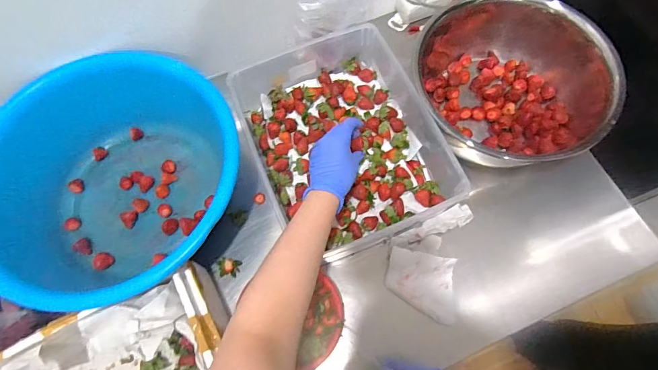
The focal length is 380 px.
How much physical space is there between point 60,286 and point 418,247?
55.5cm

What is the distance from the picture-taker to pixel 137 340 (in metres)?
0.48

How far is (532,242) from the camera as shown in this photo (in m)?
0.71

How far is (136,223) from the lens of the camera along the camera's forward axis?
66.0 cm

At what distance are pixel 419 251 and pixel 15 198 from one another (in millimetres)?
650

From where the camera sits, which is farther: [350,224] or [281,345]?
[350,224]

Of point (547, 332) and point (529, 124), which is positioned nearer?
point (529, 124)

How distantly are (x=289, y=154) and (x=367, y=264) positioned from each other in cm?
23.4

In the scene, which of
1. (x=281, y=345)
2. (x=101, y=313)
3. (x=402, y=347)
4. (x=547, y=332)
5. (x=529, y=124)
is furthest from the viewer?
(x=547, y=332)

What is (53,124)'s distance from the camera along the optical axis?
0.63 meters

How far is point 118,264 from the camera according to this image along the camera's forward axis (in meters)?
0.63

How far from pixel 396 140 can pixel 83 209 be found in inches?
22.58

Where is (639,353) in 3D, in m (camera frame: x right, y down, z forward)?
(0.729, 0.396, 0.882)

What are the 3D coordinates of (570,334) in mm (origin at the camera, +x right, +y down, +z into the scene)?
(662, 409, 1028)

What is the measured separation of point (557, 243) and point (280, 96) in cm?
58.2

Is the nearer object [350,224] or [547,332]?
[350,224]

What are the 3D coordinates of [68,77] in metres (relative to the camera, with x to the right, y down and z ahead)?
(-0.431, -0.179, 0.622)

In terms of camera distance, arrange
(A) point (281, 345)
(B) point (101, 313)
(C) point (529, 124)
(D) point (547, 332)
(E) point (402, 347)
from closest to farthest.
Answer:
1. (A) point (281, 345)
2. (B) point (101, 313)
3. (E) point (402, 347)
4. (C) point (529, 124)
5. (D) point (547, 332)

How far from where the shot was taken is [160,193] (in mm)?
670

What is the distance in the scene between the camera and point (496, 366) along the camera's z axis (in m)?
1.16

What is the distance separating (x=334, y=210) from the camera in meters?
0.51

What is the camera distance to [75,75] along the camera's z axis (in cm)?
62.8

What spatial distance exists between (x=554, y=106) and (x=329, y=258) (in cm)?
51.5
